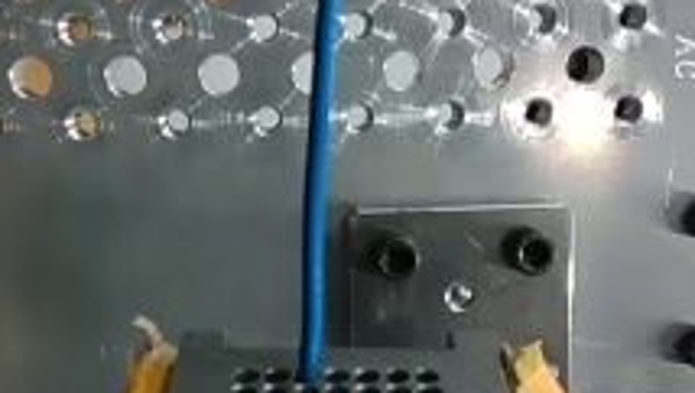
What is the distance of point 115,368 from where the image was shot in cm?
21.9

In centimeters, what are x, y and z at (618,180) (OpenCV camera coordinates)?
(6.1, -0.4, 22.2)

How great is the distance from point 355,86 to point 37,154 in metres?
0.070

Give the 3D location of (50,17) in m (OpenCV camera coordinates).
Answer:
(-0.063, -0.038, 0.207)

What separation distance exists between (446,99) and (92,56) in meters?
0.077

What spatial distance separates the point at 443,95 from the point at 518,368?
94mm

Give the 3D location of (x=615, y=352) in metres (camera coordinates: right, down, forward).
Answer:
(0.062, 0.036, 0.228)

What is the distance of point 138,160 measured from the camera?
0.213 metres

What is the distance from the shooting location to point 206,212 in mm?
216

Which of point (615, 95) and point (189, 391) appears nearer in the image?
point (189, 391)

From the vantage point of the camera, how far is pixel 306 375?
126mm

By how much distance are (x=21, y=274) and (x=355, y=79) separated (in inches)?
3.36

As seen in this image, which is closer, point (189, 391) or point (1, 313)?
point (189, 391)

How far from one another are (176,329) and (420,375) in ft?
0.337

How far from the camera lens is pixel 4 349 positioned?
21.6 cm

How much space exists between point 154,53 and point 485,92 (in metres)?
0.072

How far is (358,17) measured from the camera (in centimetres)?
21.2

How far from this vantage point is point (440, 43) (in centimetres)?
21.5

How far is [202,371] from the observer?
0.128 meters

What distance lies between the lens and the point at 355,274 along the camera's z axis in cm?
21.6
